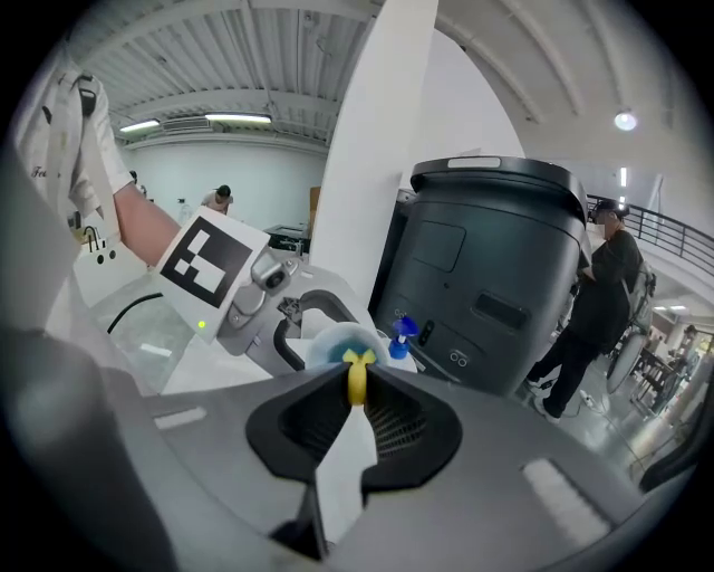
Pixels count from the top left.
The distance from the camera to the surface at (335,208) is 47.4 cm.
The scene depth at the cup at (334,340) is 15.5 cm.
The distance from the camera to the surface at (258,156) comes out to 278.4 cm.
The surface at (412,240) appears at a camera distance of 52.5 cm.
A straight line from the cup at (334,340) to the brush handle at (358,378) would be 6.7 cm long.
